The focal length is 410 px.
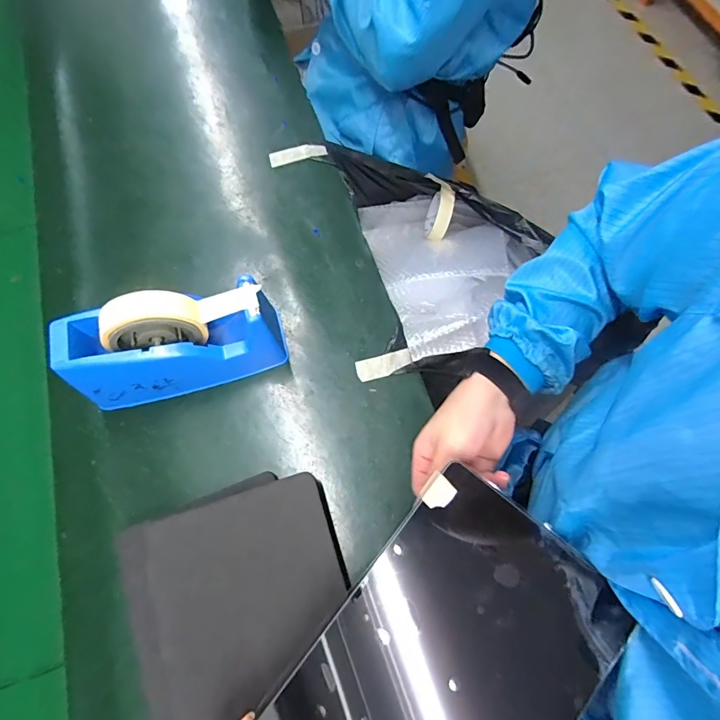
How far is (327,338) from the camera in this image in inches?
18.27

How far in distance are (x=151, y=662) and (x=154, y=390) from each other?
0.762 feet

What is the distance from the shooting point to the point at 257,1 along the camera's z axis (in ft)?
2.322

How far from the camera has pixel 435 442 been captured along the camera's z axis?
1.185ft

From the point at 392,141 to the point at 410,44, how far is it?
19.7 cm

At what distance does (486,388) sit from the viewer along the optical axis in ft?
1.156

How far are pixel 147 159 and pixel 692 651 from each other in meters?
0.719

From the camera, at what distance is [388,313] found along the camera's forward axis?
48.1 cm

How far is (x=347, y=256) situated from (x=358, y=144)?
0.341 metres

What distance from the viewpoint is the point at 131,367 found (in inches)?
14.70

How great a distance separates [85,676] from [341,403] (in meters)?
0.322

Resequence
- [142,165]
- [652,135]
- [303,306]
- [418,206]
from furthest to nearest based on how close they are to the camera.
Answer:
[652,135], [418,206], [142,165], [303,306]

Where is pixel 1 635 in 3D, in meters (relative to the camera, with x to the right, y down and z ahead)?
(-0.351, 0.269, 0.393)

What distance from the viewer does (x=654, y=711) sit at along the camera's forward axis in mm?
268

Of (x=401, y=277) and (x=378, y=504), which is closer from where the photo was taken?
(x=378, y=504)

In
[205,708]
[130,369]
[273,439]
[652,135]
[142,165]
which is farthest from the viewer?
[652,135]

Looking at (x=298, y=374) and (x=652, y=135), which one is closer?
(x=298, y=374)

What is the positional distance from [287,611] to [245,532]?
0.073 m

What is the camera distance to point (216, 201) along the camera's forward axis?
0.536 meters

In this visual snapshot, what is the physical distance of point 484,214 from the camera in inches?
26.19

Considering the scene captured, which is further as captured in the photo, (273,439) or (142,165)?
(142,165)

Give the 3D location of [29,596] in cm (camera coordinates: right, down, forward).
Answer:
(-34.4, 24.6, 42.0)

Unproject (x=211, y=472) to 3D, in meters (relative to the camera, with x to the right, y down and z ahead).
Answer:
(-0.152, 0.115, 0.415)
